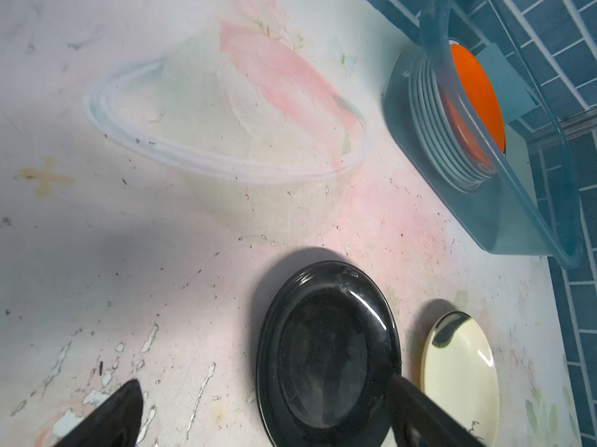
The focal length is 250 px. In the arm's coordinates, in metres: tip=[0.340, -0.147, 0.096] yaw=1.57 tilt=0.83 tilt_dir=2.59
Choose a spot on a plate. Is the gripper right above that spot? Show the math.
Plate: at (458, 373)
Going straight down, the gripper lands at: (196, 352)
Error right in the picture ≈ 0.313 m
Error up in the picture ≈ -0.049 m
Picture right, in the arm's axes = (cos(yaw), sin(yaw)) = (cos(1.57), sin(1.57)) = (0.001, 1.000)
Picture up, in the arm's axes = (-sin(yaw), cos(yaw)) = (-1.000, 0.001)
Move = error right × picture right + error up × picture up = 0.313 × (0.001, 1.000) + (-0.049) × (-1.000, 0.001) = (0.049, 0.313) m
Target = tip + move = (0.340, -0.147) + (0.049, 0.313) = (0.389, 0.166) m
Distance to move = √(0.049² + 0.313²) = 0.317 m
Lined up (within 0.02 m)? 0.317 ≥ 0.02, so no
